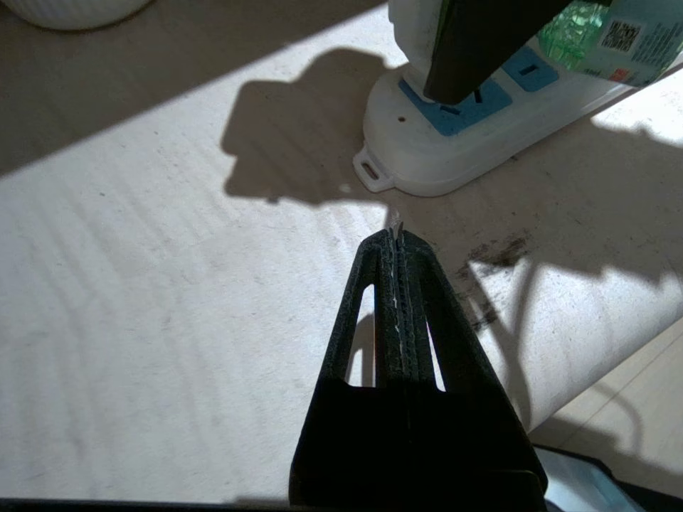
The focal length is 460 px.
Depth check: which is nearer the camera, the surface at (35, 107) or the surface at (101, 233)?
surface at (101, 233)
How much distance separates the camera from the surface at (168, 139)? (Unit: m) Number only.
0.240
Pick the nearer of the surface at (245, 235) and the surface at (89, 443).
surface at (89, 443)
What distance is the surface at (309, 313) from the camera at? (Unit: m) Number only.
0.196
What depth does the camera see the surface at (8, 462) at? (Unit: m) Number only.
0.168
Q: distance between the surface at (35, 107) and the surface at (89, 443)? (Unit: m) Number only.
0.181
